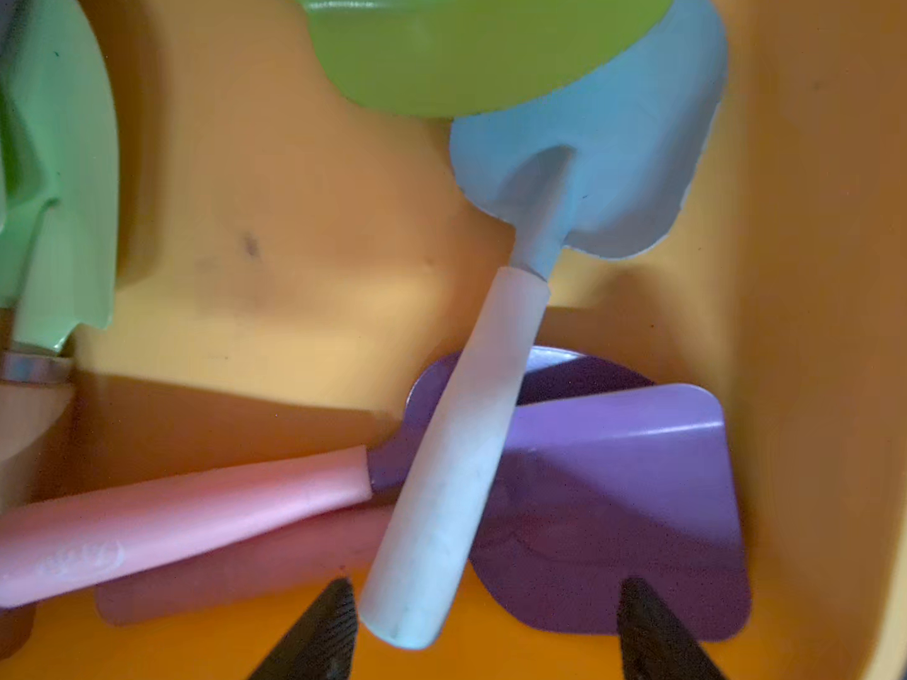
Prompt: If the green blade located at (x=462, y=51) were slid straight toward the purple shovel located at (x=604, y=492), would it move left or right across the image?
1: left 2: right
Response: 2

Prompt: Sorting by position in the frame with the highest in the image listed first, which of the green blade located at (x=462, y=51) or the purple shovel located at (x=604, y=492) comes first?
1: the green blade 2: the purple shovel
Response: 1

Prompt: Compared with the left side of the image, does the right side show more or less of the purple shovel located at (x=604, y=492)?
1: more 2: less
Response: 1

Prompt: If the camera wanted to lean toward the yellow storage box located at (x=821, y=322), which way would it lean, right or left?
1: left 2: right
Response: 2

